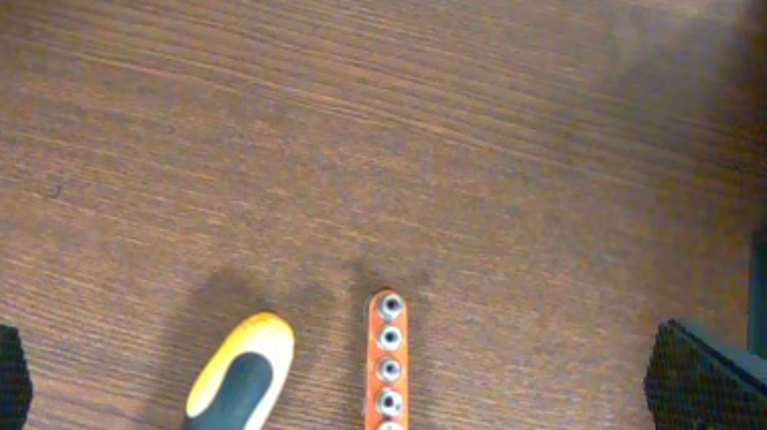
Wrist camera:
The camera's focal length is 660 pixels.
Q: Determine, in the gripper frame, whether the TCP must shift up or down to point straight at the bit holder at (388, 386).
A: Down.
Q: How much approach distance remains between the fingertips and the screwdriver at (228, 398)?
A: About 10.5 cm.
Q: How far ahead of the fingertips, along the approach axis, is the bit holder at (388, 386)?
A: About 12.0 cm.
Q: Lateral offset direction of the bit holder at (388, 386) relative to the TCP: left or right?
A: Right.
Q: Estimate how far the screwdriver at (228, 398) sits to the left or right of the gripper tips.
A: Left 4.3 cm.
